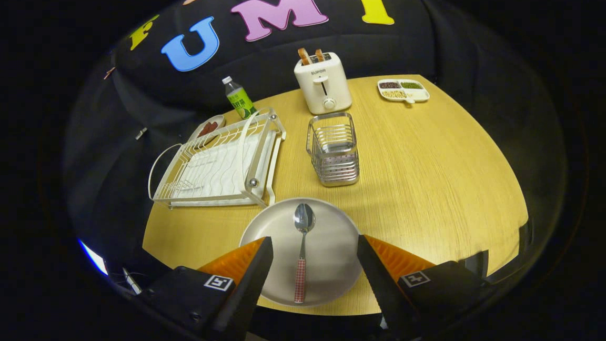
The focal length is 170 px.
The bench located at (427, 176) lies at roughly 234 millimeters from the camera.
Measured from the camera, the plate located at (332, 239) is 223 millimeters away.
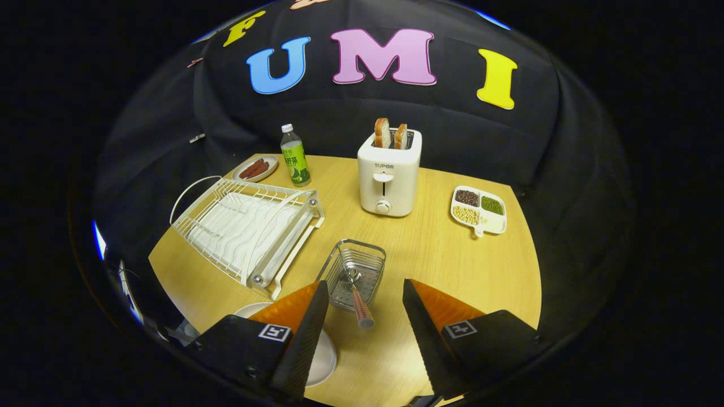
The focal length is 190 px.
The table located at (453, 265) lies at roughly 297 millimeters from the camera.
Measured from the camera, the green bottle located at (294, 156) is 431 millimeters away.
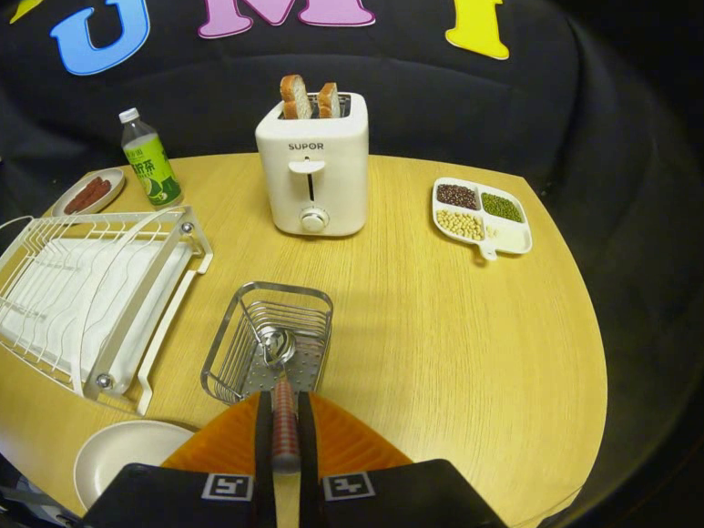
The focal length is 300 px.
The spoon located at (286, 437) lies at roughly 96 millimeters from the camera.
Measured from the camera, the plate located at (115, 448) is 149 millimeters away.
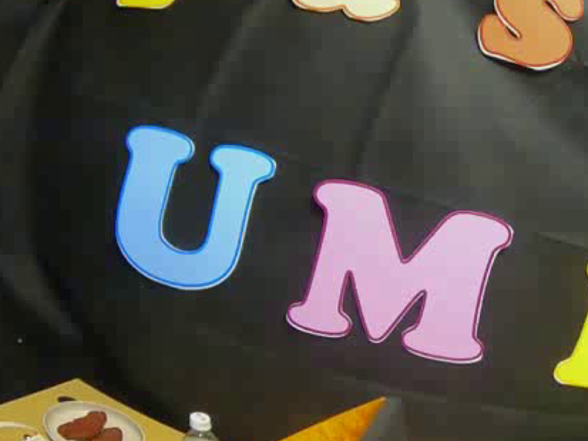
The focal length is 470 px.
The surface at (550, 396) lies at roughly 694 millimeters from the camera.
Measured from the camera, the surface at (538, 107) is 726 millimeters away.
